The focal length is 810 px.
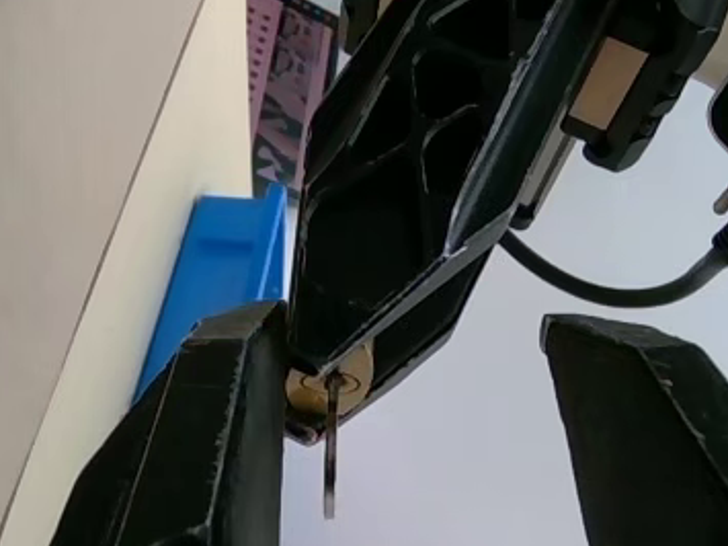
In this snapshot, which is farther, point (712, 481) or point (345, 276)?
point (345, 276)

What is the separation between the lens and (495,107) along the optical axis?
9.4cm

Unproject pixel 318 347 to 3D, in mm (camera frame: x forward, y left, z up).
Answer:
(94, 5, -9)

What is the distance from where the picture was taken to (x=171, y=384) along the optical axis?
0.08 m

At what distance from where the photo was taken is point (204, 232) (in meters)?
0.50

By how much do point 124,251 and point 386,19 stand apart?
305 millimetres

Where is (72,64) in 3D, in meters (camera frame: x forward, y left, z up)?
(0.290, 0.103, 0.074)

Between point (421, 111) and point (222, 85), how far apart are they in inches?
19.28

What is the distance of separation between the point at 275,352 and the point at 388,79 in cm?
3.4

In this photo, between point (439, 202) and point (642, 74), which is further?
point (642, 74)

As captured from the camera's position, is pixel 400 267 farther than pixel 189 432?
Yes

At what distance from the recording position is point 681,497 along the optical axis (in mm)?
70

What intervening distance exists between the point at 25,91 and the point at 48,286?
3.00 inches

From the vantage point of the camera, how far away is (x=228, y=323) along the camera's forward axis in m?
0.09

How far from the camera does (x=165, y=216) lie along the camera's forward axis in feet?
1.49

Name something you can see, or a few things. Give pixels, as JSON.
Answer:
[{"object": "slim blade", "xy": [331, 458]}]

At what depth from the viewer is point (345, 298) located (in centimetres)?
9.6

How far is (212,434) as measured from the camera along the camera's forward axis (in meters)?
0.07
